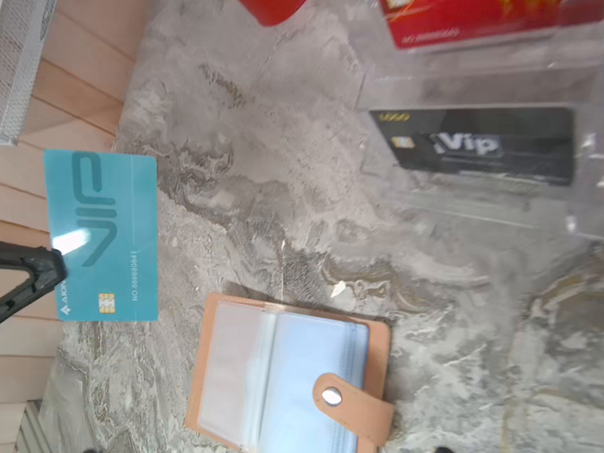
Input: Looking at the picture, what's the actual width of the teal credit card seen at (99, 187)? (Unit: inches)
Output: About 2.1 in.
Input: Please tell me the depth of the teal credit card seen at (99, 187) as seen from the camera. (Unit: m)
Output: Close to 0.182 m.
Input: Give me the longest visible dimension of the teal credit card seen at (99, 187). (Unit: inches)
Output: close to 3.2 in
